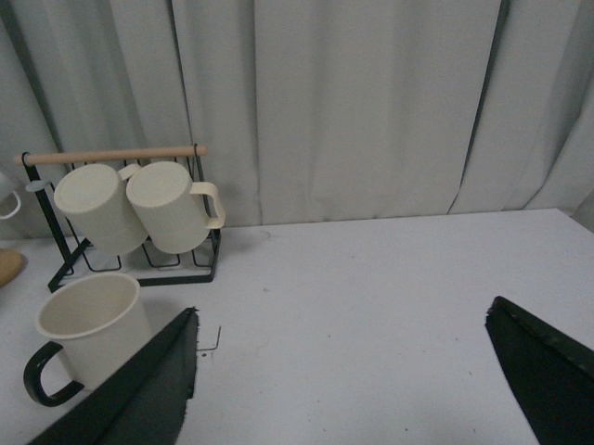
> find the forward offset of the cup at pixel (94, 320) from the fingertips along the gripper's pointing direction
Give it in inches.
approx. 8.8 in
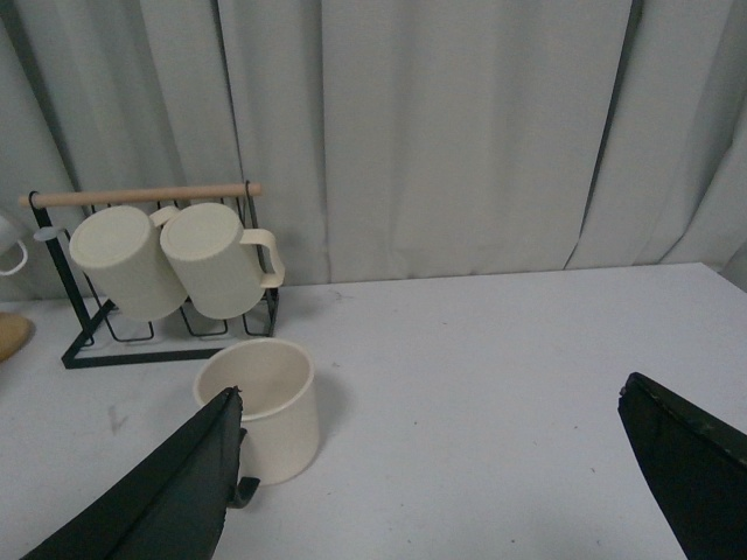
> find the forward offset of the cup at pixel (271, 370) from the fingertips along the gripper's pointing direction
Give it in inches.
approx. 10.0 in
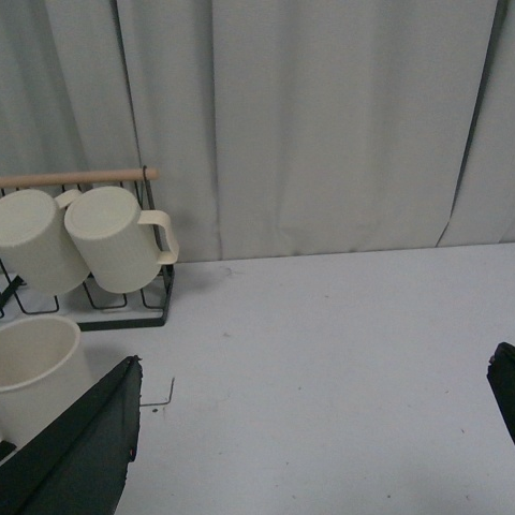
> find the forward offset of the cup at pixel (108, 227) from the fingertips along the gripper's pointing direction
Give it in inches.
approx. 12.2 in
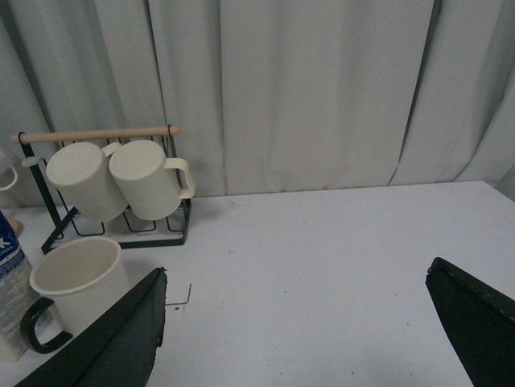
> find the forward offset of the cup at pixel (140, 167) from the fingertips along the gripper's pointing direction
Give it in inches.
approx. 12.4 in
